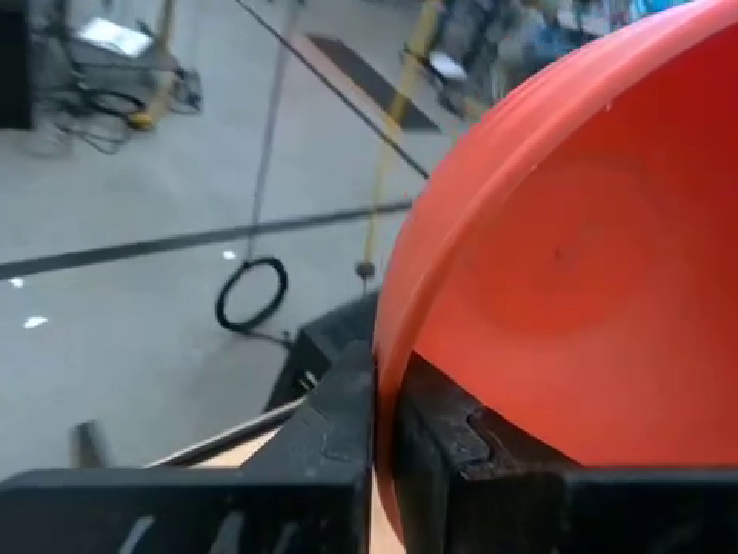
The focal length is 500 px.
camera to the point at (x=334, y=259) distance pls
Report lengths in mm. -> 2141
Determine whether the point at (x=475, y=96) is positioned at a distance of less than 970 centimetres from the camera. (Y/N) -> Y.
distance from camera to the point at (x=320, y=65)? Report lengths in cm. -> 358.9
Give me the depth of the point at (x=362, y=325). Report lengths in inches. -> 41.7
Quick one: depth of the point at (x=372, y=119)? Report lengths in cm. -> 327.0
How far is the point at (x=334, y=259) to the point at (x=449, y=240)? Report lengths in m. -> 2.071
